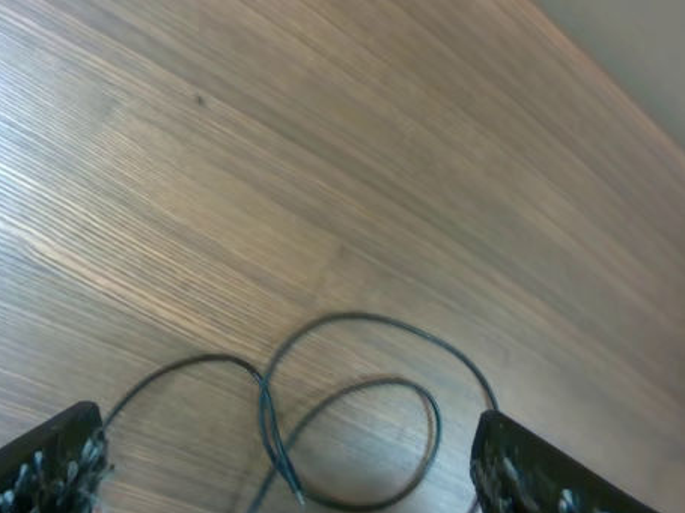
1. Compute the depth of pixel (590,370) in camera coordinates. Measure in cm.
43.5 centimeters
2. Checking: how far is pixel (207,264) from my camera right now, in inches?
11.3 inches
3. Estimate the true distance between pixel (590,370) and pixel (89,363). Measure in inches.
15.5 inches
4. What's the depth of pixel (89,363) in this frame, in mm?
253 millimeters
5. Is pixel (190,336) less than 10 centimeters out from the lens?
No
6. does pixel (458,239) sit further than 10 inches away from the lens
Yes
